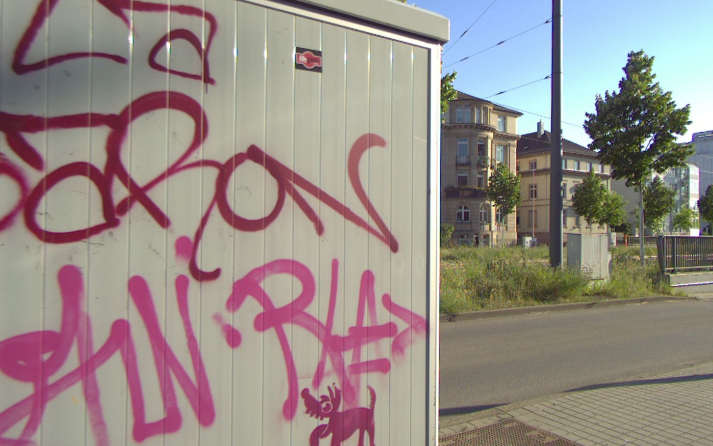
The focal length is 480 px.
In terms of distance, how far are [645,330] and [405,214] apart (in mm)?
7376

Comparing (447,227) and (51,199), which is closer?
(51,199)

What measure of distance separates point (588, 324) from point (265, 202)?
781 cm

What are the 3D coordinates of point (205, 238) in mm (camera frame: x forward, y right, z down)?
(1459, -462, 45)

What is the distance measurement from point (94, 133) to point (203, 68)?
13.4 inches

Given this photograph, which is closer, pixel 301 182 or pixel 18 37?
pixel 18 37

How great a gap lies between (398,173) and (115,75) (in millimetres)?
1004

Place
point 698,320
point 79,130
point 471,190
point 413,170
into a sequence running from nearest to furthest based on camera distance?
point 79,130 < point 413,170 < point 698,320 < point 471,190

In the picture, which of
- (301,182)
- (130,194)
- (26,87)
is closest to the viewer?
(26,87)

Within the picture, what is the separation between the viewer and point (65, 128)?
4.10ft

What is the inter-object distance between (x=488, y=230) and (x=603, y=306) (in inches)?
1881

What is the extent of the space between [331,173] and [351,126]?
19 cm

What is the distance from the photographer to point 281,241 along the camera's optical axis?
4.73 feet

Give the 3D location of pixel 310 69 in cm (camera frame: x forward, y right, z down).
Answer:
(152, -14, -47)

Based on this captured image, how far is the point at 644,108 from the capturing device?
50.0 ft

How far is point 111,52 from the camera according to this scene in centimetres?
125

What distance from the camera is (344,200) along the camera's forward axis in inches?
64.0

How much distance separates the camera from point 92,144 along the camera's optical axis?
1131 mm

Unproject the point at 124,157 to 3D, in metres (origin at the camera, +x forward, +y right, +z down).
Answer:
(1.29, -0.63, -0.17)

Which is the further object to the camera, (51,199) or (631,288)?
(631,288)

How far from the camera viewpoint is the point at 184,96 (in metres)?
1.41

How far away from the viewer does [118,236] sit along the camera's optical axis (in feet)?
4.22

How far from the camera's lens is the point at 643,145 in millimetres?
15518
